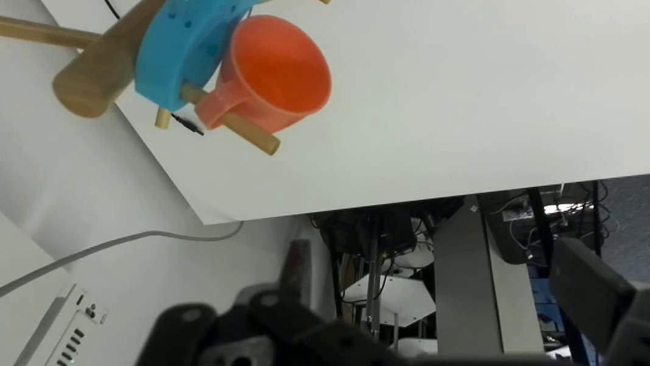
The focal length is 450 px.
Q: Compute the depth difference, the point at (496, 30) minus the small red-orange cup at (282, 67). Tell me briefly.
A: The point at (496, 30) sits 0.243 metres further back.
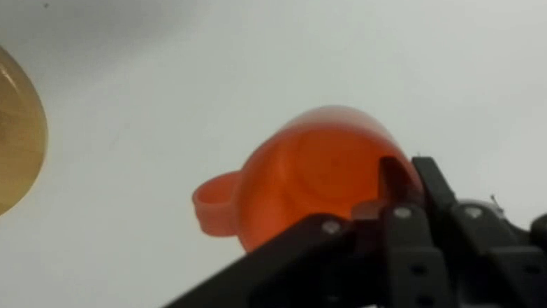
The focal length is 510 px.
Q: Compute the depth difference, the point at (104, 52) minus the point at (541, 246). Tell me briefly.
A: The point at (104, 52) sits 0.187 metres further back.
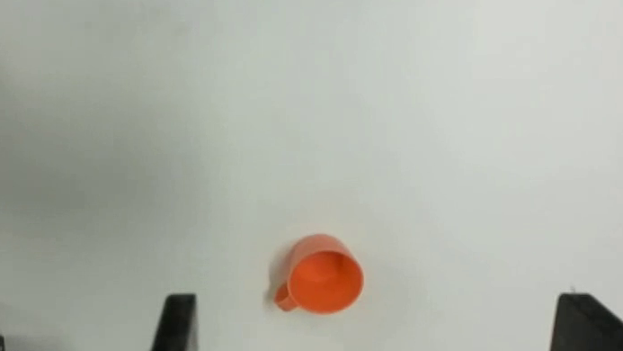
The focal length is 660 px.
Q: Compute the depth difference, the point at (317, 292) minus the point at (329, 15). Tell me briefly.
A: The point at (317, 292) sits 0.082 metres further back.
